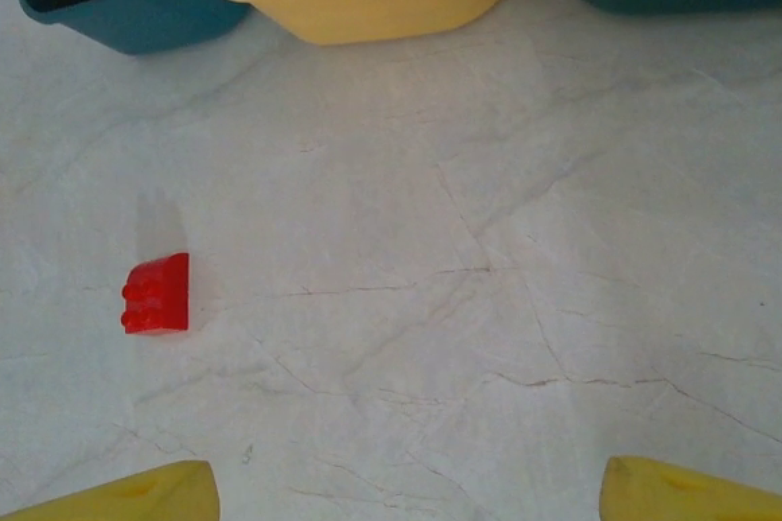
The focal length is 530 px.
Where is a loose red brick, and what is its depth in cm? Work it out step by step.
Pixel: (158, 295)
Endpoints: (155, 260), (155, 331)
Apparent span = 331 - 260 = 71 px
Actual span ~ 4.2 cm
Distance = focal length * actual span / apparent span = 530 * 4.2 / 71 = 31.4 cm
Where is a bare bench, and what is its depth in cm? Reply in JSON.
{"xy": [540, 300], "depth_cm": 22.2}
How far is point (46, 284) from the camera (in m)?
0.384
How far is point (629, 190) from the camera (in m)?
0.212
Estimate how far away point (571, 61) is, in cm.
23.1
